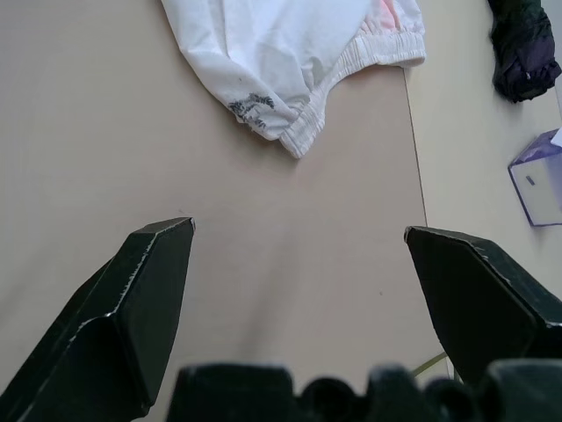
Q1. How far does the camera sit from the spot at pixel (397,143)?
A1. 0.324 m.

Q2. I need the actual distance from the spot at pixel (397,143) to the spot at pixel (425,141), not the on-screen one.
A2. 0.047 m.

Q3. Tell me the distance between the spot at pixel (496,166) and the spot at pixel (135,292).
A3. 0.478 m.

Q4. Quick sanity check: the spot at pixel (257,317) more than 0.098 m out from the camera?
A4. Yes.

